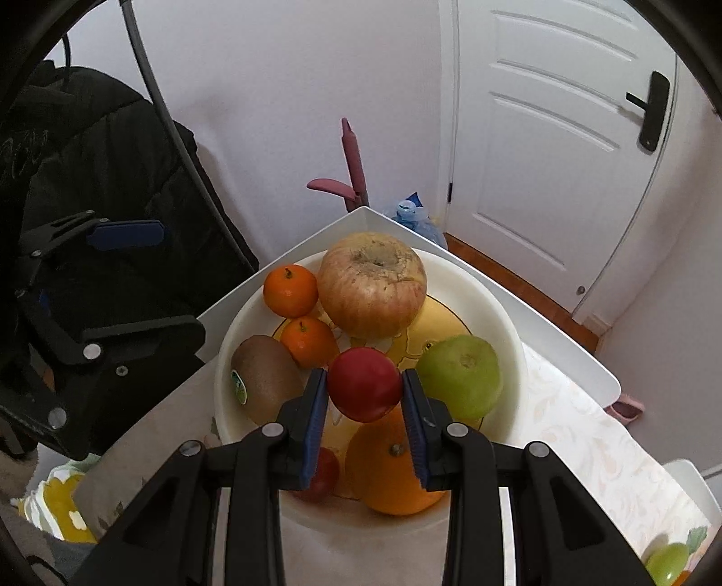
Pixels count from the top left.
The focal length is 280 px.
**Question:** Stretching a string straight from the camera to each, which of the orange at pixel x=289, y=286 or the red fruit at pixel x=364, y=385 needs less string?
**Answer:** the red fruit

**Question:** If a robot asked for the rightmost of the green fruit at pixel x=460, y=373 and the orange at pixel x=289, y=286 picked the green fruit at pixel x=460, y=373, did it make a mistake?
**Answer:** no

